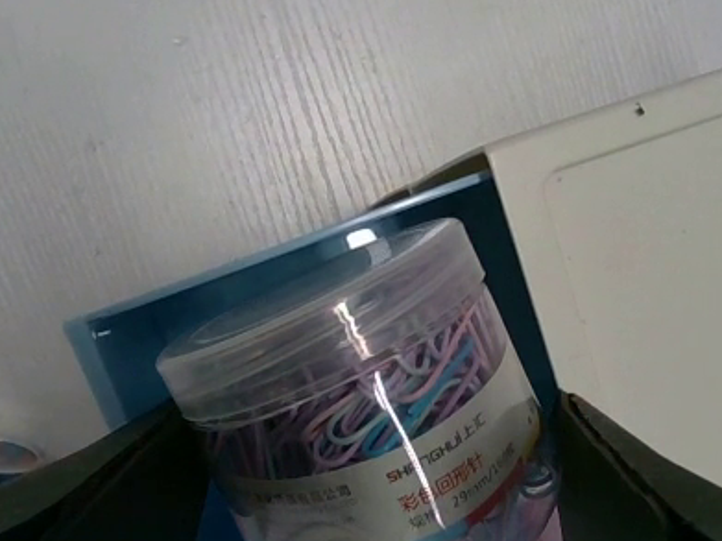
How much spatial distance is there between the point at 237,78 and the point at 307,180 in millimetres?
49

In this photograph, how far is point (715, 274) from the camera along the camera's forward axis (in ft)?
0.532

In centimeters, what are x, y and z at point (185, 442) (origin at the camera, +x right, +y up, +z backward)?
(-3.1, -3.1, -13.0)

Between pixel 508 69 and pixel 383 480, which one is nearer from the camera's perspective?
pixel 383 480

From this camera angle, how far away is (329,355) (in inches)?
4.51

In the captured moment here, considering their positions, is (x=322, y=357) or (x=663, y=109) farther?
(x=663, y=109)

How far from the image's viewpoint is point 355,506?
4.55 inches

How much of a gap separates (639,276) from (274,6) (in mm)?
207

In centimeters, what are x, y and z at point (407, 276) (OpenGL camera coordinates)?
(0.8, -0.1, -12.0)

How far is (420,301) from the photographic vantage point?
119mm

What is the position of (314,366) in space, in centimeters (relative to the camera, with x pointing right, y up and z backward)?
(-0.7, -1.5, -11.5)

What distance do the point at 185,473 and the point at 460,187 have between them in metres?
0.082

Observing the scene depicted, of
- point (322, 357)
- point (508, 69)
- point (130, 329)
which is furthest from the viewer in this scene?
point (508, 69)

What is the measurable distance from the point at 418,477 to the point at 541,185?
72mm

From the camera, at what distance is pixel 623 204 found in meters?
0.158

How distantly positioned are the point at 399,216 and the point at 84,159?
183 mm

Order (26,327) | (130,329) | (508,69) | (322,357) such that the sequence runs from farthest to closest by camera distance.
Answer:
(508,69), (26,327), (130,329), (322,357)

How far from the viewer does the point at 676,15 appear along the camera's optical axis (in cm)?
33.2

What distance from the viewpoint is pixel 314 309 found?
0.117 m

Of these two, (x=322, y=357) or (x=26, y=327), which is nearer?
(x=322, y=357)

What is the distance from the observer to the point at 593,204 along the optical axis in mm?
158

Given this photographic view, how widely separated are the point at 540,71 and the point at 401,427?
0.247 metres

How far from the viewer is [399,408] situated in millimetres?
116
